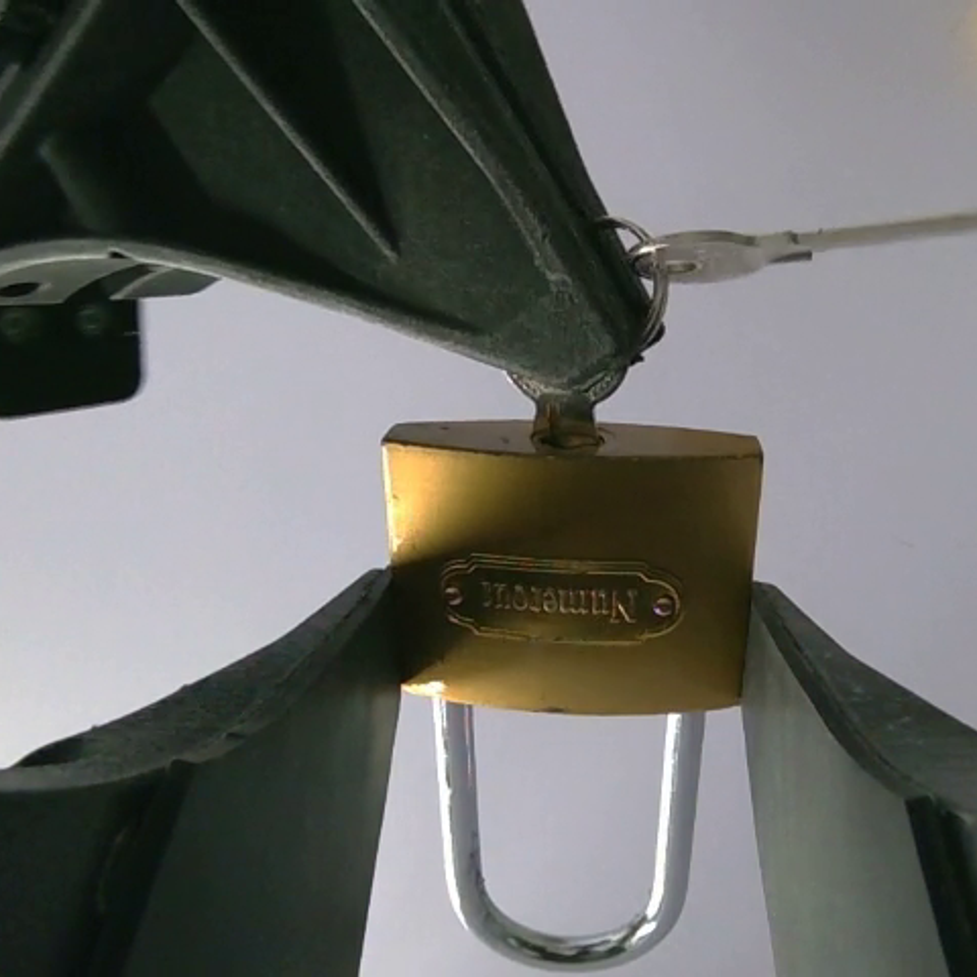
width of the small brass padlock?
Options: 11.3 centimetres | 2.7 centimetres | 1.3 centimetres | 5.5 centimetres
5.5 centimetres
please estimate depth for the small brass padlock
Options: 6.0 centimetres | 13.1 centimetres
13.1 centimetres
